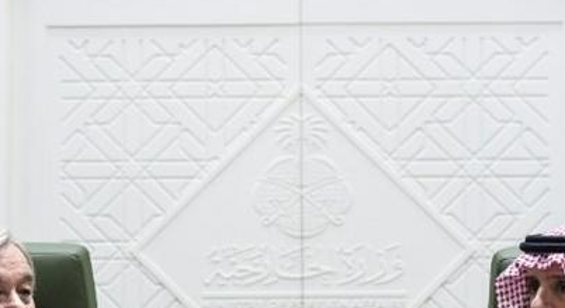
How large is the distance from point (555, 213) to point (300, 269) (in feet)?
2.41

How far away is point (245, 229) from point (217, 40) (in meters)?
0.55

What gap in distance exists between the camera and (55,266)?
3.07 meters

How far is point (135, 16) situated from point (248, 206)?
63 centimetres

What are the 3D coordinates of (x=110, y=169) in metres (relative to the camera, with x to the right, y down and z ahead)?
(-0.49, 0.04, 4.12)

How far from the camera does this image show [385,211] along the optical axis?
412 centimetres

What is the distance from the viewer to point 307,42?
4.15m

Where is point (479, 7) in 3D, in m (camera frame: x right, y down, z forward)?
(0.56, -0.41, 4.14)

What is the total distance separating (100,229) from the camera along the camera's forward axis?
4.11 meters

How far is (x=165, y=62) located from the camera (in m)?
4.15

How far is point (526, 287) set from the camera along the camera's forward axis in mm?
2823

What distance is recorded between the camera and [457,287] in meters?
4.09

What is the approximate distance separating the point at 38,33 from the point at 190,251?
0.76m

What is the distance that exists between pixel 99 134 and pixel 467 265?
1103 millimetres

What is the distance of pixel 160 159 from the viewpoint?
13.5 feet

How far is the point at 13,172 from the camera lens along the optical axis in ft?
13.4

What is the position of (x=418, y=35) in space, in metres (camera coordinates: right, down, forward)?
(0.39, -0.34, 4.15)

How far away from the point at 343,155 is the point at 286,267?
36 centimetres
